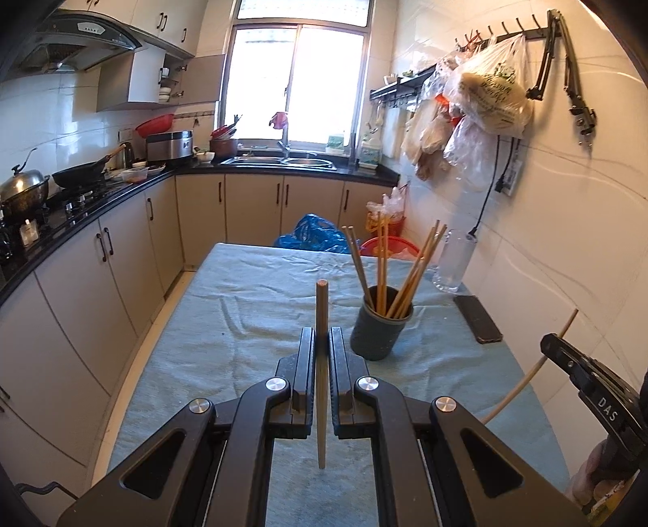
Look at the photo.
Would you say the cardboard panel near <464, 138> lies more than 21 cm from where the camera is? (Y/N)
cardboard panel not visible
How far does the holder near <378, 336> lie from the point of view of this shot in centimetres?
approximately 35.8 cm
Checking: how far is point <455, 392> from my camera right now in centimetres?
approximately 33.5 cm
